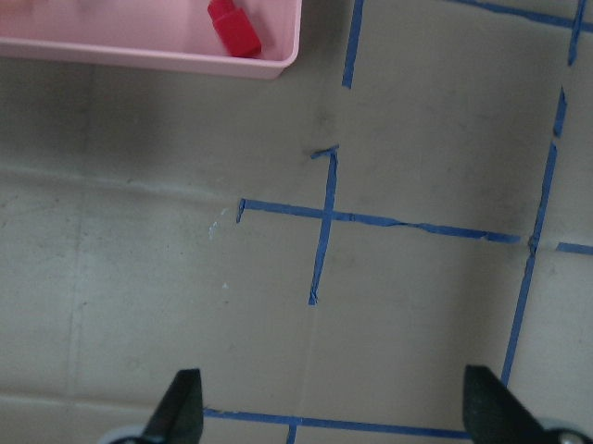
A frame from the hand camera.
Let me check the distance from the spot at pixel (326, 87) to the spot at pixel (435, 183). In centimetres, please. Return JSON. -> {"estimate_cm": 15.5}
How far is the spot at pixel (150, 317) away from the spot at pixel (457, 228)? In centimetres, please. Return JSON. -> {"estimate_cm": 34.7}
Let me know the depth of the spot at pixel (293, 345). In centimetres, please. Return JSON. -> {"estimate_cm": 47.7}
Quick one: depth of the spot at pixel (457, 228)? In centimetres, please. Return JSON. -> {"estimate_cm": 47.4}
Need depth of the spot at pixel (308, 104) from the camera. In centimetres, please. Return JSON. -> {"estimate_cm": 44.4}
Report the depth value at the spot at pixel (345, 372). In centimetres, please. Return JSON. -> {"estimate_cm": 48.6}
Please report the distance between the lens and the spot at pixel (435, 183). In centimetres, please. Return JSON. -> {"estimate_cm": 46.5}
